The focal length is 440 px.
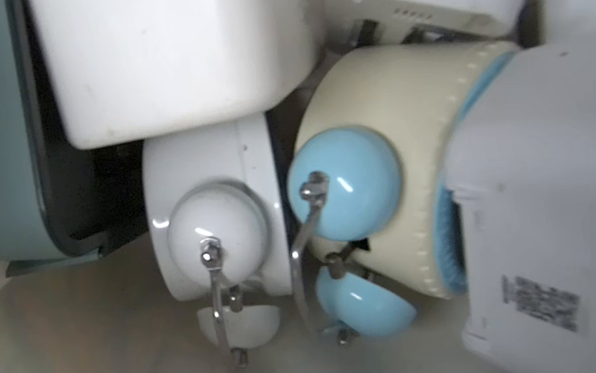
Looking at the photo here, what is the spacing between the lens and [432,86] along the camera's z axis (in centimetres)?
15.8

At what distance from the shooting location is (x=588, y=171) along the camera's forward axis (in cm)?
12.5

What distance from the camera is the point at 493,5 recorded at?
0.147 m

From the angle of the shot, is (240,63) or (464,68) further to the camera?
(464,68)

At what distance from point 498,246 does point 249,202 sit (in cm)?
7.1

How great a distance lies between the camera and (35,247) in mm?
121

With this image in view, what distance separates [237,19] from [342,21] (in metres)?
0.073

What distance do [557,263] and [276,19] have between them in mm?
93

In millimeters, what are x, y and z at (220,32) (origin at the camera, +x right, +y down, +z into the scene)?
(-19, -34, 106)

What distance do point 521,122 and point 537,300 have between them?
0.047 meters

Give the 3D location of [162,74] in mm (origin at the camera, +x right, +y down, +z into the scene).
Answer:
(-34, -27, 109)

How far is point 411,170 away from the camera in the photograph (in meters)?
0.154

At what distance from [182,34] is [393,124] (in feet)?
0.252

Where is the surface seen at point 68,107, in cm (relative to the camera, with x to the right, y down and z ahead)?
(-6.4, -2.1, 11.3)

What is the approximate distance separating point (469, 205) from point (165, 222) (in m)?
0.095

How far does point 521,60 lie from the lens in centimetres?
15.1

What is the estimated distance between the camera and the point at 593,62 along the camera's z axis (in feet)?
0.453

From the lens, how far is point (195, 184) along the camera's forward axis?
0.522 ft

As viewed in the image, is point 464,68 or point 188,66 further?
point 464,68

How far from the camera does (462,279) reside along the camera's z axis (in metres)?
0.166
